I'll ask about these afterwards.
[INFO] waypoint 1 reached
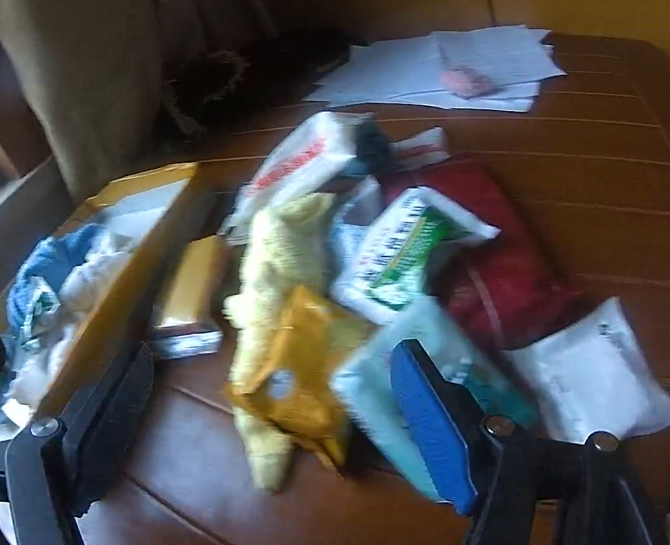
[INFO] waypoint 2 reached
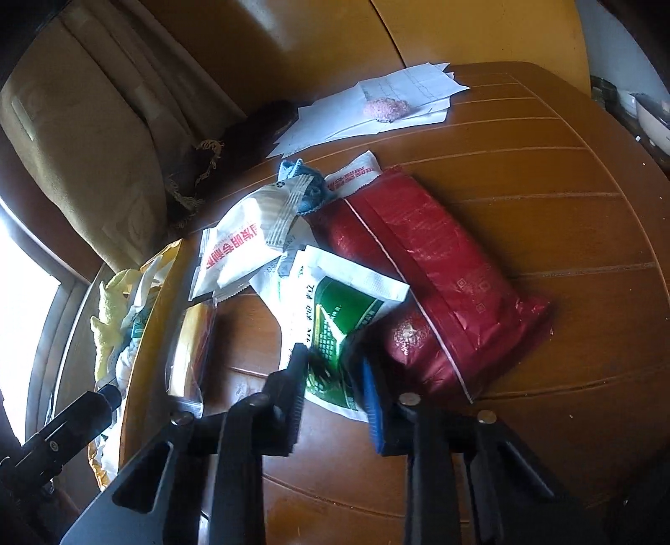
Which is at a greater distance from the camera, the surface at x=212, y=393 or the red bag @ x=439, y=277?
The surface at x=212, y=393 is deeper.

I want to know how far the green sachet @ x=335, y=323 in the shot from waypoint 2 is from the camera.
The depth is 11.1 cm.

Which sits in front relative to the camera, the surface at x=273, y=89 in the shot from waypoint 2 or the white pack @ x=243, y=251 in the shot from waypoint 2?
The white pack @ x=243, y=251 in the shot from waypoint 2, by the look of it.

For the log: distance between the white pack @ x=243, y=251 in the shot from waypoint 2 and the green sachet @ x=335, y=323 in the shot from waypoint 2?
That's roughly 10.4 cm.

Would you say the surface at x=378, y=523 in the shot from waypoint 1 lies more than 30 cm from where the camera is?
No.

